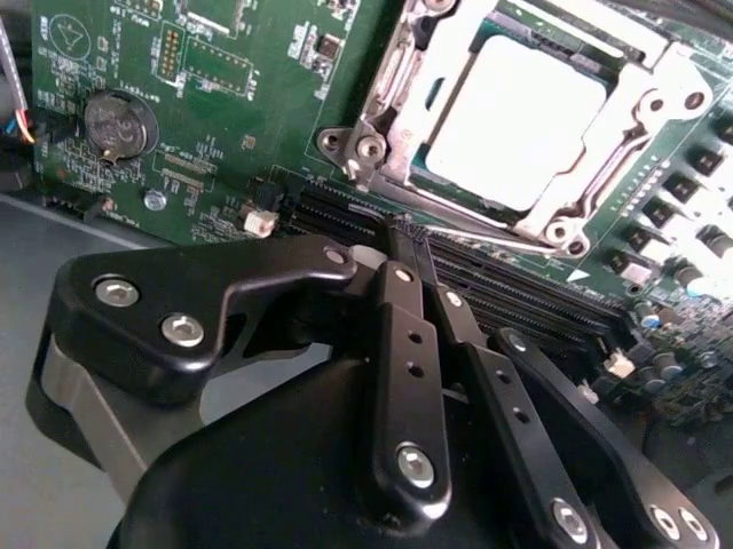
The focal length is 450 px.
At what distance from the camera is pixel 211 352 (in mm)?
71

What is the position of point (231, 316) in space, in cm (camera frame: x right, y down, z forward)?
(-2.7, 0.9, 9.2)

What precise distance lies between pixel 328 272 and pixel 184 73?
86 millimetres

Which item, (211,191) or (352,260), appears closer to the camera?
(352,260)

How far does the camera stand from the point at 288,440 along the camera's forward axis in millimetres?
67

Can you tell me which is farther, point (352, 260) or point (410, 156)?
point (410, 156)

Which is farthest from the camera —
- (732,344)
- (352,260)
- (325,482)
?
(732,344)

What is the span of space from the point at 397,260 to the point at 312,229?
0.045 meters

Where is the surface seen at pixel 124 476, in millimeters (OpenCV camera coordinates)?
(-34, 29, 64)

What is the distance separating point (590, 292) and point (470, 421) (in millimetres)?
111

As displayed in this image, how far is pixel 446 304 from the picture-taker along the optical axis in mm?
121

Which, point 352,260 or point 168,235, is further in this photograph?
point 168,235

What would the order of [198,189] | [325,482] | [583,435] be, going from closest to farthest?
1. [325,482]
2. [583,435]
3. [198,189]

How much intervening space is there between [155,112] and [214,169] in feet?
0.084

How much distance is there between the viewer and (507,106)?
5.12 inches

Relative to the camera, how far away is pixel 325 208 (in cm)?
15.9

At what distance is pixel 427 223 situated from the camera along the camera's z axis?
6.38 inches

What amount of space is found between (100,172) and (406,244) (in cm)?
11.3

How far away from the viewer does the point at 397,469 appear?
2.41 inches

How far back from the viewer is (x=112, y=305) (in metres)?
0.070

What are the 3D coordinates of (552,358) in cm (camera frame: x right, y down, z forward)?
(7.9, 3.7, 19.1)

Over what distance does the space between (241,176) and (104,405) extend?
0.349 feet

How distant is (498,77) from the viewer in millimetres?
126
